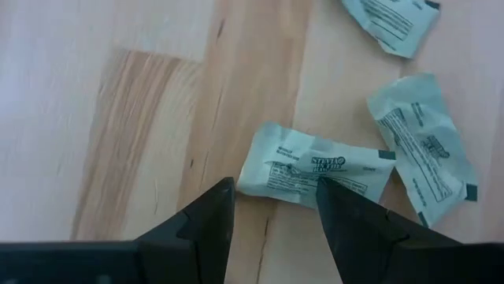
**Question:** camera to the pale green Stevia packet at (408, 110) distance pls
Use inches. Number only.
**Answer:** 4.1

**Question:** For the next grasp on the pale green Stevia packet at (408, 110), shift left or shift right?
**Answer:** right

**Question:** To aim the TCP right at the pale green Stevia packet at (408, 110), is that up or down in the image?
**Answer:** up

